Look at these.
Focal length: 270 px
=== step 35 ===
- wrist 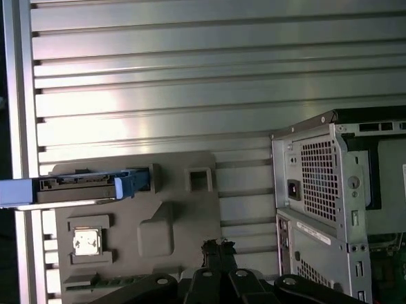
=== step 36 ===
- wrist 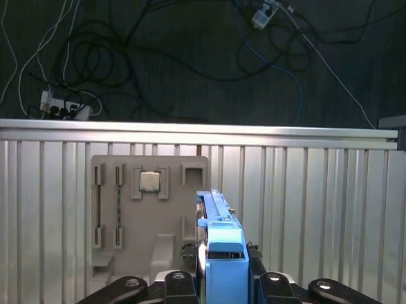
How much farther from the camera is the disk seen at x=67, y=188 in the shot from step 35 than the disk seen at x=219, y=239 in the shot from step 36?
7.9 cm.
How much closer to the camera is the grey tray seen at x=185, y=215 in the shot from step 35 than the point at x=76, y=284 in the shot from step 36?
12.3 cm.
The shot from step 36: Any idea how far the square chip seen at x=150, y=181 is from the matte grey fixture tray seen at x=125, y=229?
9.9 cm.
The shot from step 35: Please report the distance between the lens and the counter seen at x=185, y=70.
37.9 cm.
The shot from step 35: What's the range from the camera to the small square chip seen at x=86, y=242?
34.3 cm.
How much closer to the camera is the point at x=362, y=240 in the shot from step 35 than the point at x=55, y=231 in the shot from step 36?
27.7 cm.
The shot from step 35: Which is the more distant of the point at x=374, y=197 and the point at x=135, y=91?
The point at x=135, y=91.
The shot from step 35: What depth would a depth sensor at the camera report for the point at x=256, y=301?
8.9 cm.
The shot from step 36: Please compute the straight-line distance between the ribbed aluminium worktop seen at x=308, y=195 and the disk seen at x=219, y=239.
42.8 cm.
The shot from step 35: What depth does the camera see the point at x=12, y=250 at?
114.5 cm.
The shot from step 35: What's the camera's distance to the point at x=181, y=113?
37.6 cm.
